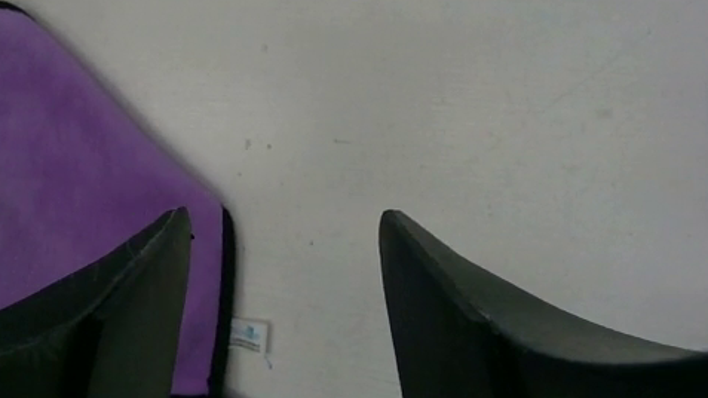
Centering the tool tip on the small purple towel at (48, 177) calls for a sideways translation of 17 centimeters to the left.
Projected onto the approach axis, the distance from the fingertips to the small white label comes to 7 centimeters.
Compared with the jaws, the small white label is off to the left.
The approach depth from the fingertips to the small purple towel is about 17 centimeters.
